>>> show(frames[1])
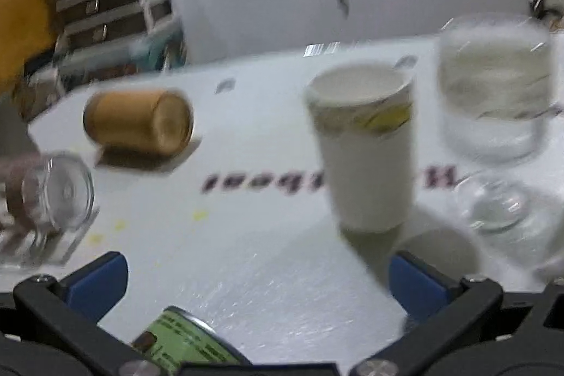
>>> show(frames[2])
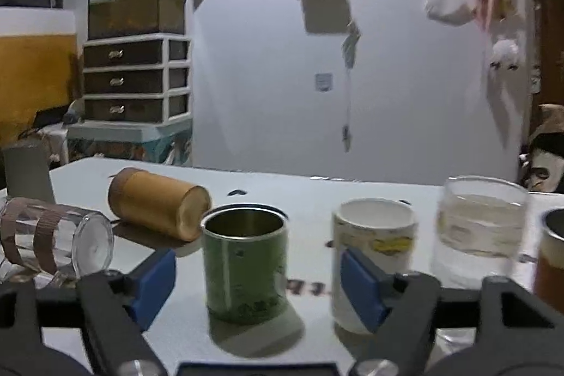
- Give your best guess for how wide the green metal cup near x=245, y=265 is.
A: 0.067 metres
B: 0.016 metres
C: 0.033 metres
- A
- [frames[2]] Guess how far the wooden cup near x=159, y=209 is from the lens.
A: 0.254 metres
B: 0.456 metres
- B
